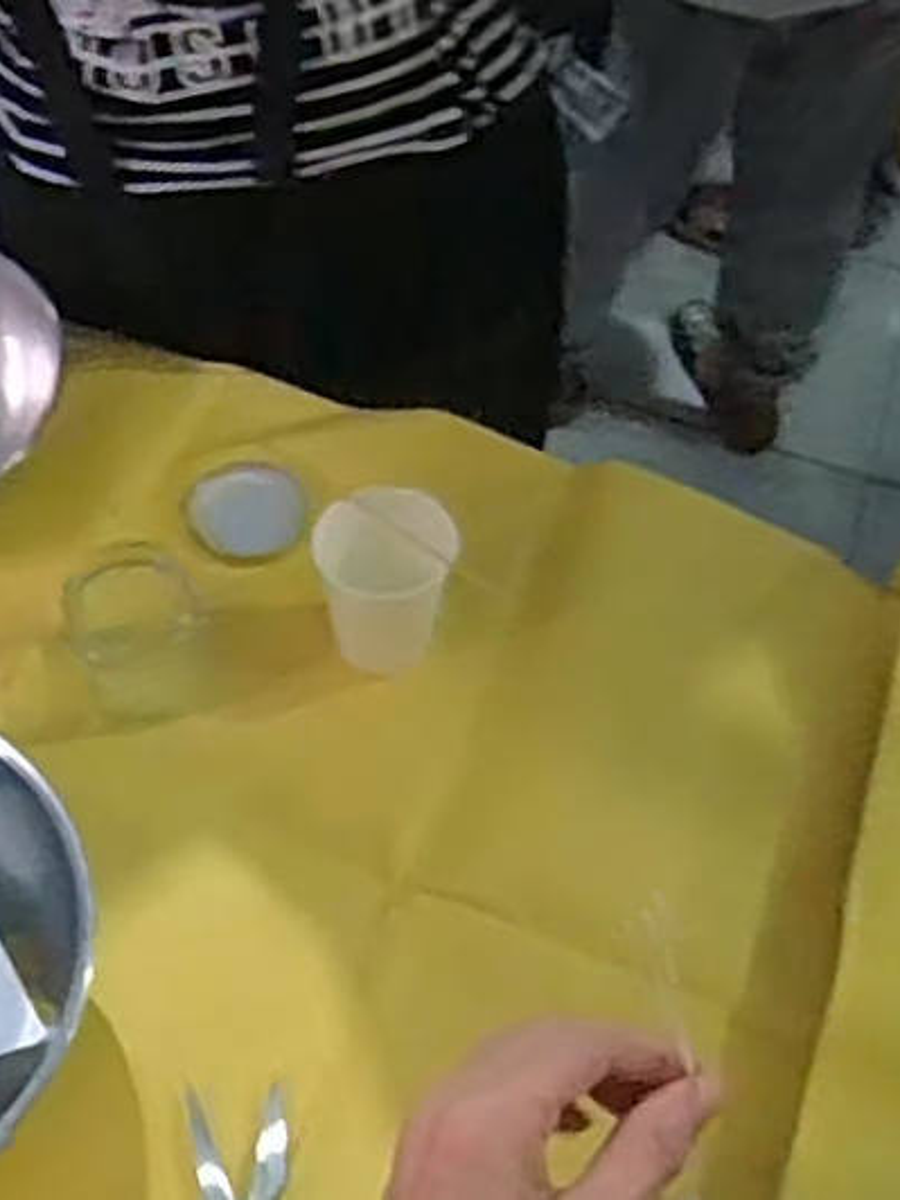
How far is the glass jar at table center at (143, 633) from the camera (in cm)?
75.1
